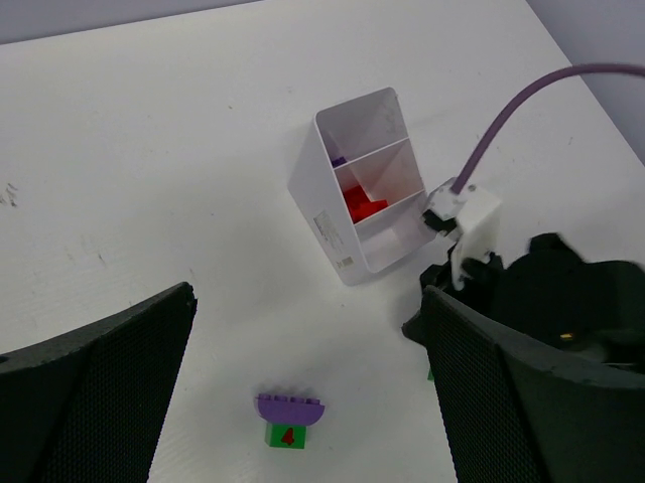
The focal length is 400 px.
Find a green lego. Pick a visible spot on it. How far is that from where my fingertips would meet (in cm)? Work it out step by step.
Where the fingertips would meet: pixel (305, 290), depth ≈ 14.9 cm
Green lego: pixel (280, 435), depth ≈ 35.0 cm
Ahead = object depth − fingertip depth = 35.0 − 14.9 = 20.1 cm
Right of the fingertips ≈ -3.0 cm
Down from the fingertips ≈ 15.3 cm
Total distance = √(ahead² + right² + down²) = √(20.1² + (-3.0)² + 15.3²) = 25.4 cm
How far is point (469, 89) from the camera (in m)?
0.596
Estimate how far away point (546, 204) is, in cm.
56.7
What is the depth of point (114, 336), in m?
0.094
